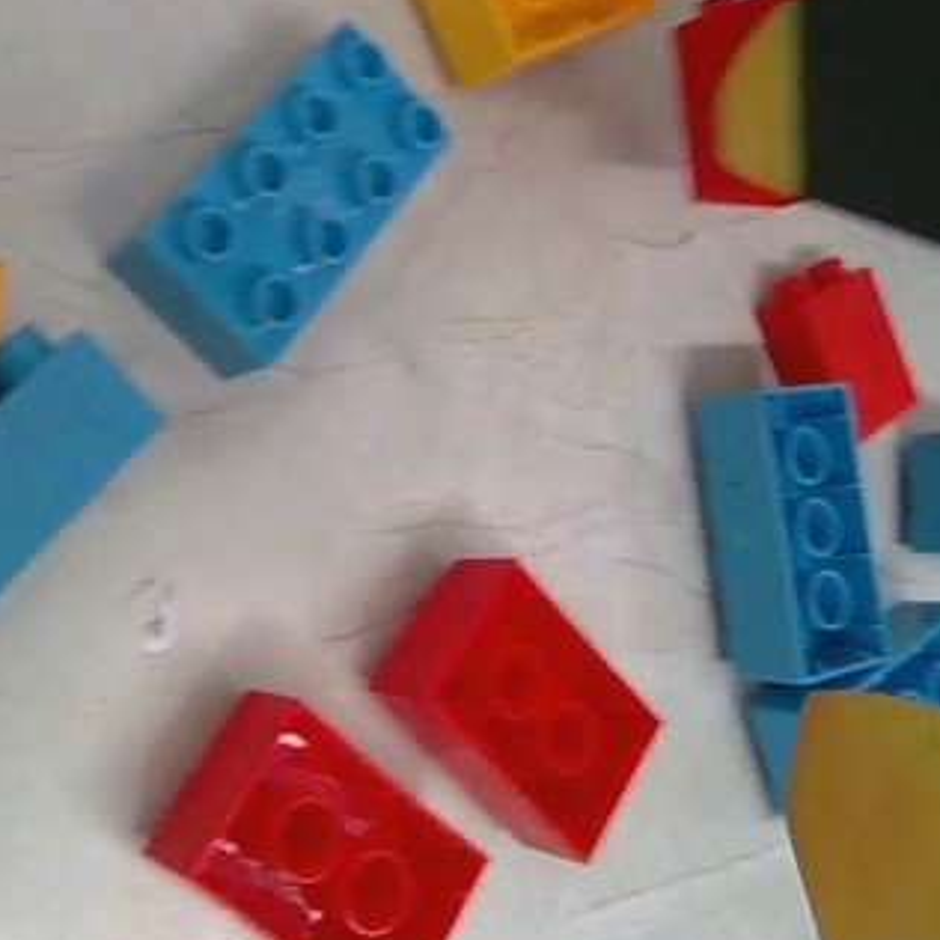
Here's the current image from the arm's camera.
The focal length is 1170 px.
Sweeping the long blue brick near (260, 239) farther from the red lego near (498, 685): fingers go on which side of the long blue brick near (260, 239), left or right, in the camera view?
=> Right.
If you cropped rows off the bottom of the photo one at a time, which of the long blue brick near (260, 239) or the red lego near (498, 685) would disappear first?
=> The red lego.
If someone viewed this photo upside down, would the red lego near (498, 685) look lower than the long blue brick near (260, 239) to them?
=> No.
Suppose the long blue brick near (260, 239) leans over sideways onto the red lego near (498, 685). Which side of the long blue brick near (260, 239) should be propped, right or left, camera's view?
=> Right.
